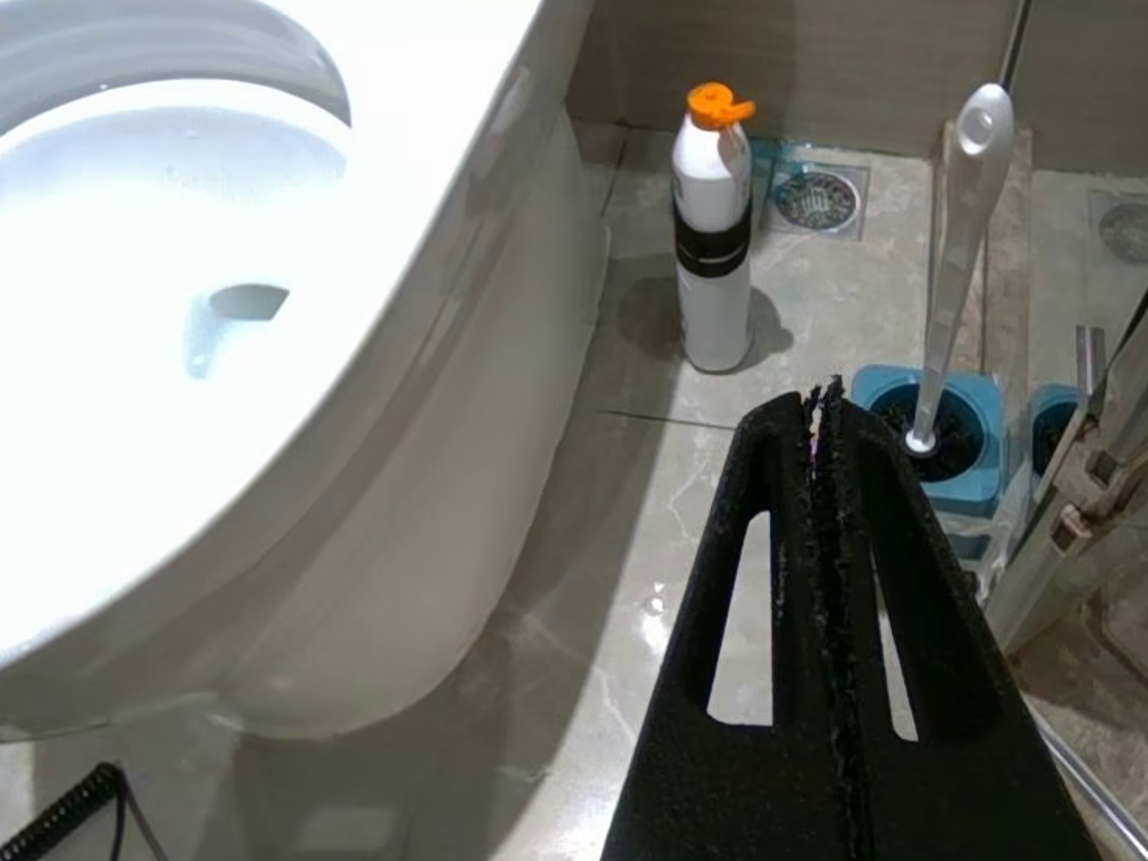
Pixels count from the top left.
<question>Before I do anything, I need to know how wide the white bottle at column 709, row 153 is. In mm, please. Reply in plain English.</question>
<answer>The real-world width of the white bottle at column 709, row 153 is close to 57 mm.</answer>
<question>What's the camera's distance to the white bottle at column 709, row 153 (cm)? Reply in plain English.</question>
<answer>The white bottle at column 709, row 153 lies at roughly 70.3 cm from the camera.</answer>
